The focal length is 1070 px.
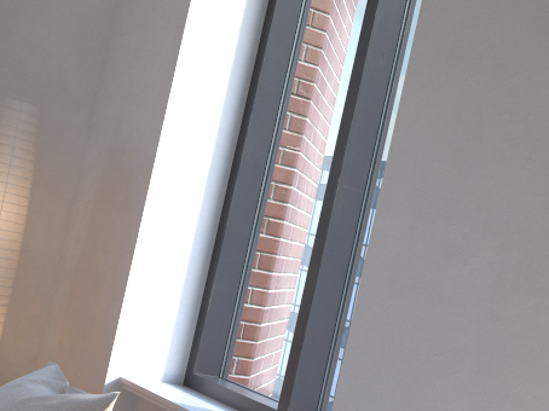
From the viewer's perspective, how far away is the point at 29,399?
1.99 meters

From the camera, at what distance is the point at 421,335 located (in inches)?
107

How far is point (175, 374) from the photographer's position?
4.16m

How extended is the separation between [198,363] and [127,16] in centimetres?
148

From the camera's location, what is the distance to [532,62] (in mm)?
2619

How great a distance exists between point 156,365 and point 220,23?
1.34m

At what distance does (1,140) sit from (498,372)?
91.7 inches

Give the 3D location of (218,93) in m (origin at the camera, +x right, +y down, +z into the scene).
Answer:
(-0.22, -0.43, 4.16)

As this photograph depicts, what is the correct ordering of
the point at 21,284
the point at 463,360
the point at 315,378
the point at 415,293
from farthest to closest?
1. the point at 21,284
2. the point at 315,378
3. the point at 415,293
4. the point at 463,360

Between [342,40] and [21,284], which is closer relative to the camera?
[342,40]

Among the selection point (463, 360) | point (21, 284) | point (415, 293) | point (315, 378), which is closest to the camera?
point (463, 360)

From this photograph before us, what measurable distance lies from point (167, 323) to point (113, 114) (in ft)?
3.00

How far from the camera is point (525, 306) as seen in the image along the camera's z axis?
2.48 m

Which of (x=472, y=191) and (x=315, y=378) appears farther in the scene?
(x=315, y=378)

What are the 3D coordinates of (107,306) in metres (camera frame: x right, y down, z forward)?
(-0.65, 0.39, 4.10)

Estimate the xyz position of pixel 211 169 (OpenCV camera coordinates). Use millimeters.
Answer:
(-248, -139, 4170)

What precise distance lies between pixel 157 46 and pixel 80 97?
1.84ft

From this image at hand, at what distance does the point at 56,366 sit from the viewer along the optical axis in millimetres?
2332

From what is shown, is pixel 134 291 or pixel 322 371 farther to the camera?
pixel 134 291

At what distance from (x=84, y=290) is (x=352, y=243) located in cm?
119

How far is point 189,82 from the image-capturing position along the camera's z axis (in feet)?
13.4

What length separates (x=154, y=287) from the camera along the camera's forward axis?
13.3 feet

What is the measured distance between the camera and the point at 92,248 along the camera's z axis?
4297 millimetres
